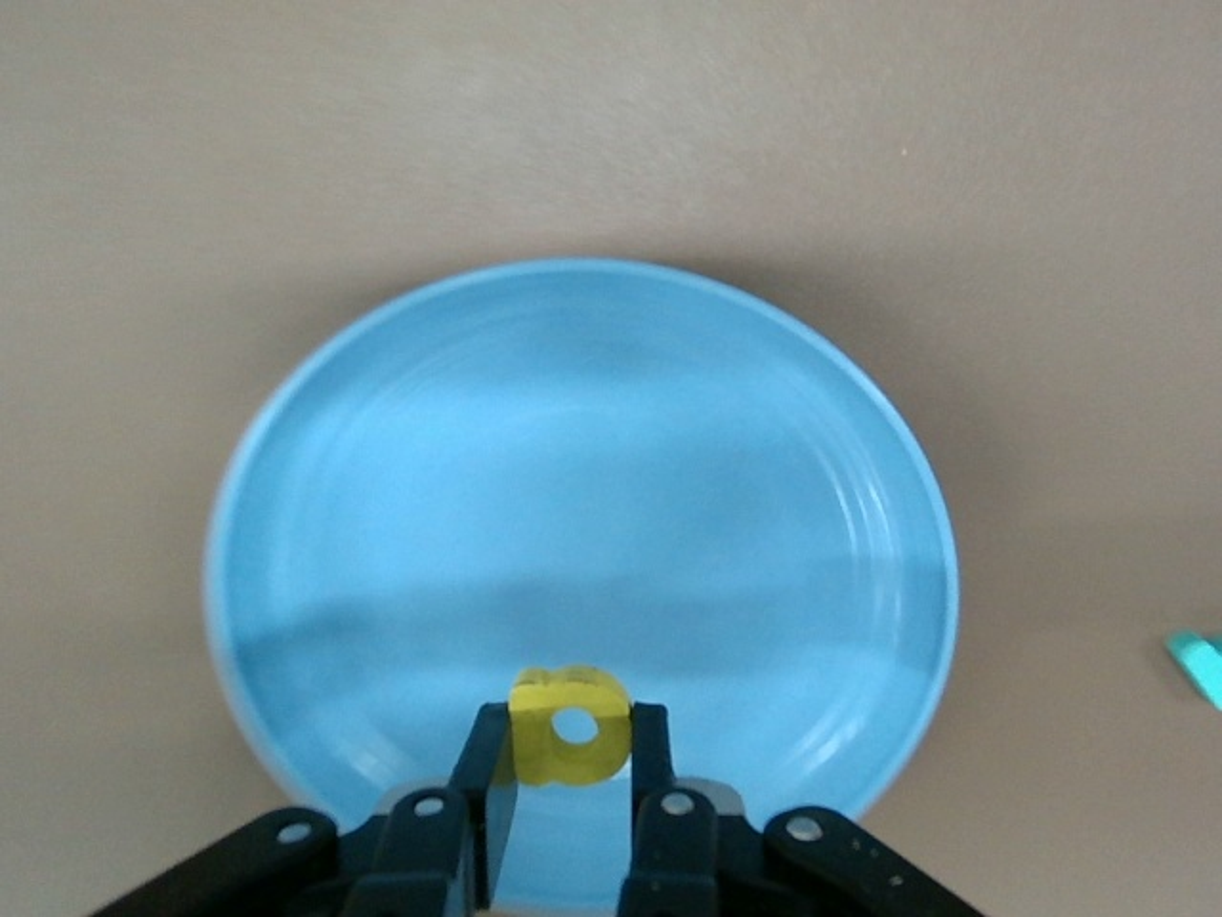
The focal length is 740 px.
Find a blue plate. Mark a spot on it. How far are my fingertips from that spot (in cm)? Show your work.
Where the fingertips would meet: pixel (570, 746), depth ≈ 16.4 cm
Blue plate: pixel (608, 467), depth ≈ 20.4 cm
Forward = object depth - fingertip depth = 20.4 - 16.4 = 4.0 cm
Right of the fingertips ≈ 0.8 cm
Down from the fingertips ≈ -6.2 cm
Distance = sqrt(forward^2 + right^2 + down^2) = sqrt(4.0^2 + 0.8^2 + (-6.2)^2) = 7.4 cm
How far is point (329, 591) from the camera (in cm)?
20.9
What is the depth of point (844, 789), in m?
0.218
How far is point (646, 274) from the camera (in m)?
0.171
